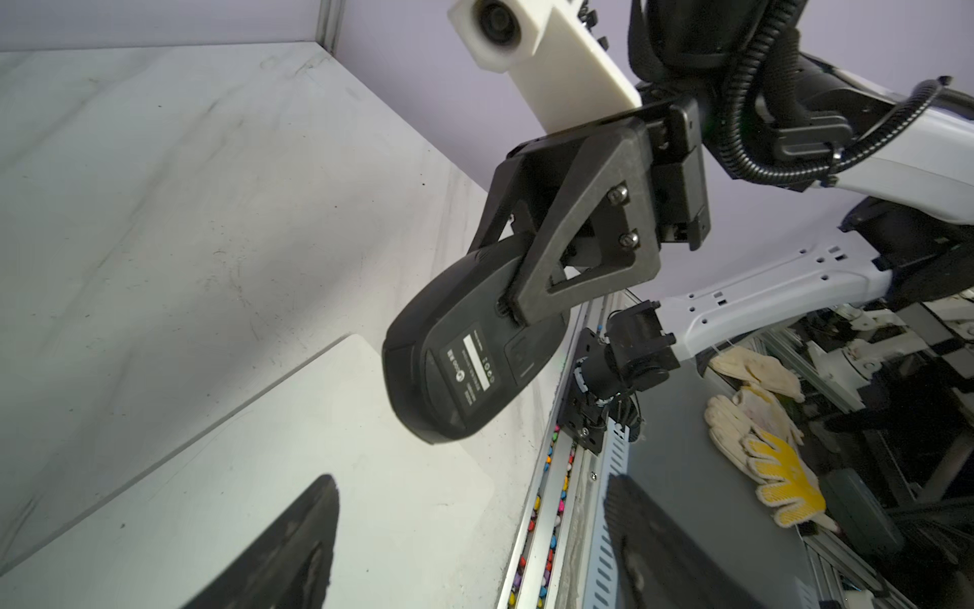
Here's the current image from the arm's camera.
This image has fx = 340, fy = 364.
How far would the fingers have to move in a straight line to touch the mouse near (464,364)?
The fingertips are 4.1 cm from the mouse near (464,364).
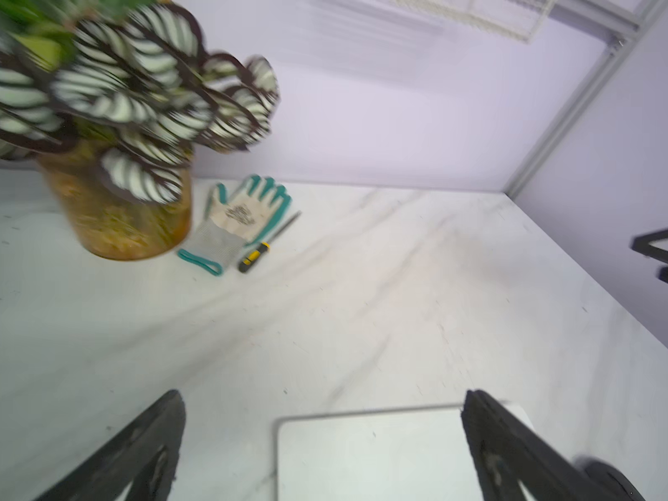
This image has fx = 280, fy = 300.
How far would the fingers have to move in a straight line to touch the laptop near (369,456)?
The fingertips are 22.6 cm from the laptop near (369,456).
